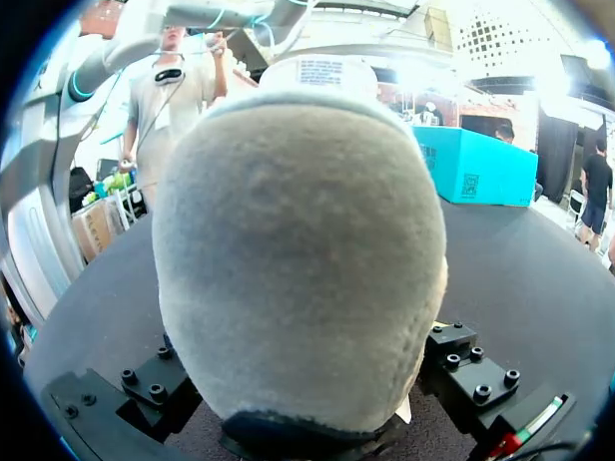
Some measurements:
How far from the camera would you say the spot at pixel <323, 103> is?
(a) 10.4 cm
(b) 6.3 cm
(c) 2.4 cm
(d) 3.9 cm
Answer: d
Camera-to-spot at pixel <489, 153> range?
(a) 46.8 cm
(b) 148.0 cm
(c) 26.4 cm
(d) 83.2 cm
Answer: c
Along the viewing direction, how far away is the spot at pixel <383, 305>?
(a) 6.1 cm
(b) 4.0 cm
Answer: b
Checking: how far is the spot at pixel <306, 316> from my camera right now?
(a) 3.8 cm
(b) 1.3 cm
(c) 2.2 cm
(d) 6.7 cm
Answer: a
